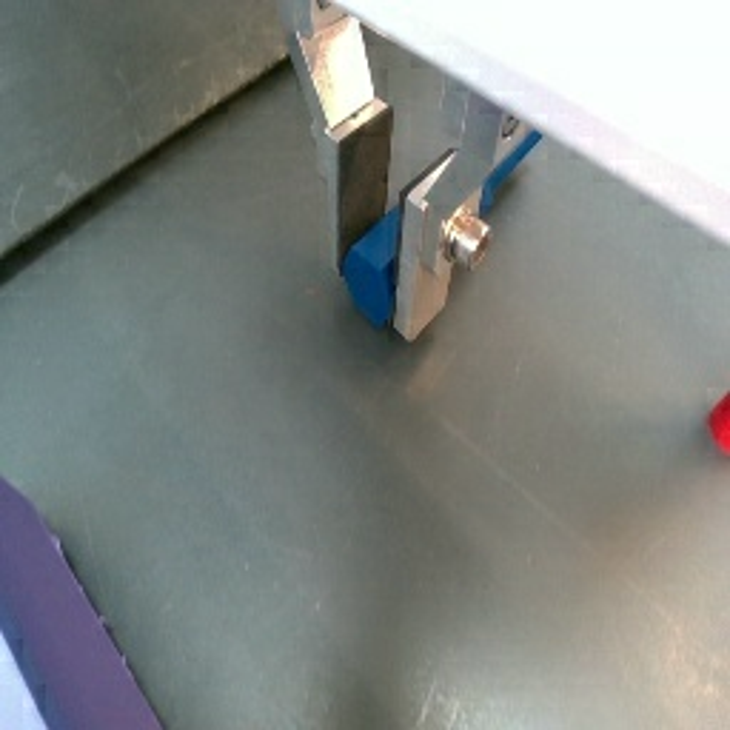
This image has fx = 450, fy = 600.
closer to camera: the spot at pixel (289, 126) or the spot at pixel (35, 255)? the spot at pixel (35, 255)
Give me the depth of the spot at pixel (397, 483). 13 centimetres
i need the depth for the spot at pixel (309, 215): 18 centimetres
